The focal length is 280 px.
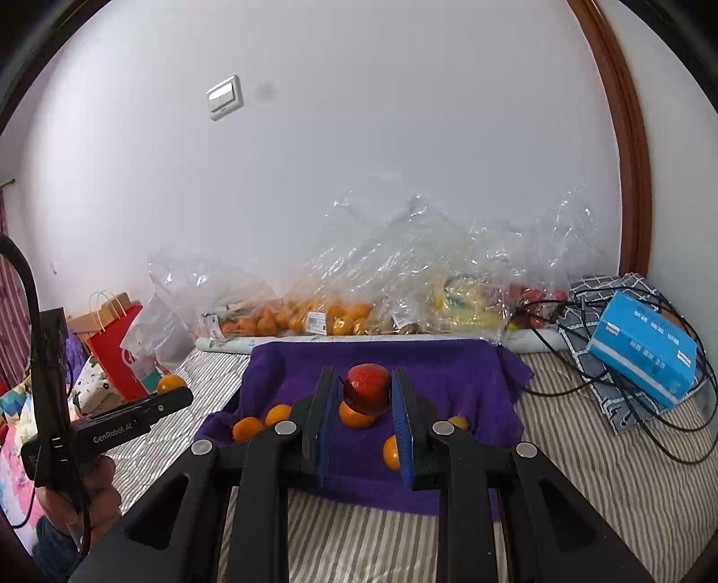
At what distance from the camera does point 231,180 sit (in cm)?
49.3

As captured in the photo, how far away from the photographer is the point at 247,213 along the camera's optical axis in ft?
1.71

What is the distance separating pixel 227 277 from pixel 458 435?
0.47 m

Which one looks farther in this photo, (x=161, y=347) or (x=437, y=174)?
(x=161, y=347)

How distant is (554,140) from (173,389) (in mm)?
642

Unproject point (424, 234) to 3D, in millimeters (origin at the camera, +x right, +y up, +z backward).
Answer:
(98, 116, -435)

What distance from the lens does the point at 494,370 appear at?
279 mm

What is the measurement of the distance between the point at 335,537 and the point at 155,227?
0.81 meters

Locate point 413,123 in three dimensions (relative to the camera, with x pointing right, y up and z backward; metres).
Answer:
(0.083, 0.307, -0.389)

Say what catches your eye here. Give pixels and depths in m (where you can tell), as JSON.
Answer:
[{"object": "blue tissue pack", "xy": [641, 354]}, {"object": "orange", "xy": [354, 416]}, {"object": "red apple", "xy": [366, 388], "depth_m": 0.112}, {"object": "red paper bag", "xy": [119, 359]}, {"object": "towel", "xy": [448, 363], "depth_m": 0.339}]

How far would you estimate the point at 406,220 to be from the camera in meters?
0.46

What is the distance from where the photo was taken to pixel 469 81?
0.33 m

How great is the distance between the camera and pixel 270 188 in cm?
48.8

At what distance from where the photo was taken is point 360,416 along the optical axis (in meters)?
0.28

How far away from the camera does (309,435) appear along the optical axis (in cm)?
7.4

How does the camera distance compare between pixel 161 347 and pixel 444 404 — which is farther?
pixel 161 347

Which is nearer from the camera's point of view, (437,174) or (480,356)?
(480,356)

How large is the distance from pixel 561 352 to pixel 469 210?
0.28m
